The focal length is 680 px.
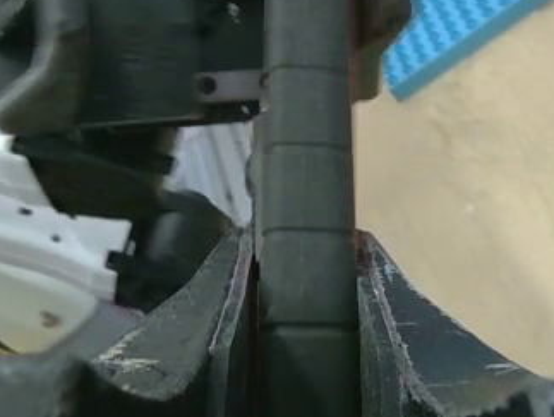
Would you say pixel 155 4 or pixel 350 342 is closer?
pixel 350 342

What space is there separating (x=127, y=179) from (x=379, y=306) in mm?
250

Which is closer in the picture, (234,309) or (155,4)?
(234,309)

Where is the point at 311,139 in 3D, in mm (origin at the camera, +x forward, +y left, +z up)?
(122, -6, 13)

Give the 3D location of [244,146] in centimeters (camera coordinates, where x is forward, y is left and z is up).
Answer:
(70.7, 3.3, 6.5)

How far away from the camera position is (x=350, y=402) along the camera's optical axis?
0.356 feet

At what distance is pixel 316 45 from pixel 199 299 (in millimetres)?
56

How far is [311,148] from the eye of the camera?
0.121 meters

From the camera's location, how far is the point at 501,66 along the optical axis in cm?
51.8

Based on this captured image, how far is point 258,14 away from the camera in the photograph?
0.218 metres

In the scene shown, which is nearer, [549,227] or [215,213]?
[549,227]

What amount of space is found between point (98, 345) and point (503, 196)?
0.444 metres

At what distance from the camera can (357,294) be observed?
0.376ft

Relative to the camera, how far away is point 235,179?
2.256ft

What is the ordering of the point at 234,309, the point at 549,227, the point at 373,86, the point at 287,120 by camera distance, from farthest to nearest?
the point at 549,227
the point at 373,86
the point at 287,120
the point at 234,309

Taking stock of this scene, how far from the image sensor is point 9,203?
436 millimetres

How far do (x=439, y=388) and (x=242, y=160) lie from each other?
63.6cm

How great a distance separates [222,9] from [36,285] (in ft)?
1.838

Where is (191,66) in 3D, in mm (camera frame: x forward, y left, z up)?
(207, 26, 44)

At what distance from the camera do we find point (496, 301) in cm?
42.4

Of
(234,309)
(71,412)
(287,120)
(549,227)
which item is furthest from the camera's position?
(549,227)

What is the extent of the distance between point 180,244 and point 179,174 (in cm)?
32.5

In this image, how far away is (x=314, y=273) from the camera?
0.114 m
